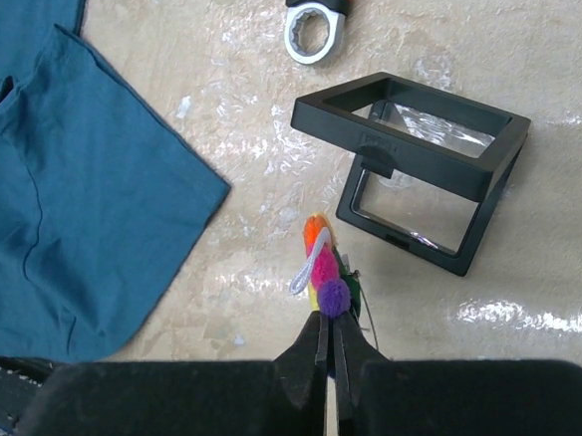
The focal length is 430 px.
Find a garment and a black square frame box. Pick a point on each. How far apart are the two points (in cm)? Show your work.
Garment: at (65, 195), depth ≈ 33.0 cm
Black square frame box: at (391, 150), depth ≈ 13.2 cm
Gap across the image ≈ 22.6 cm
Depth gap = 33.0 − 13.2 = 19.8 cm
Total distance = √(gap across the image² + depth gap²) = √(22.6² + 19.8²) = 30.0 cm
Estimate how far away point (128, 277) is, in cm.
30.7
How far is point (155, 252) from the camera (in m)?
0.29
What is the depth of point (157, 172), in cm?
28.2
